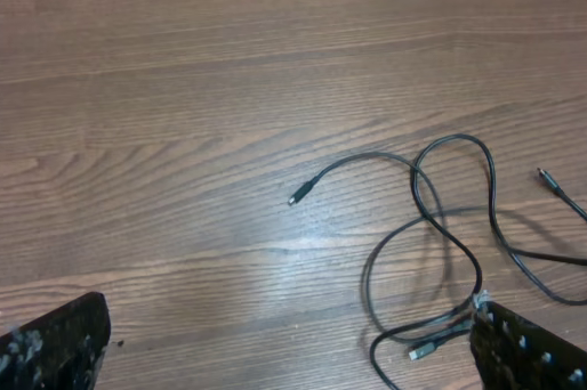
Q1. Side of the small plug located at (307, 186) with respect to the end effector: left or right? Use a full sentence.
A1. The small plug located at (307, 186) is positioned to the gripper's right.

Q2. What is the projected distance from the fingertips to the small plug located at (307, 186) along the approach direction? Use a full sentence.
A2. The fingertips would draw even with the small plug located at (307, 186) after a forward move of 0.285 metres.

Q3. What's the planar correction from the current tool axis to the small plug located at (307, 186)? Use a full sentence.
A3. To line the gripper up with the small plug located at (307, 186) in its own frame, it should move 0.011 metres to the right and 0.103 metres down.

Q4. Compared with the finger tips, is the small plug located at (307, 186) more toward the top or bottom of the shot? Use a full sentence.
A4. The small plug located at (307, 186) is closer to the top edge than the finger tips.

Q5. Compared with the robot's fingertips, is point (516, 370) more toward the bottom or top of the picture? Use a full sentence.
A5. Point (516, 370) is nearer the bottom of the picture than the robot's fingertips.

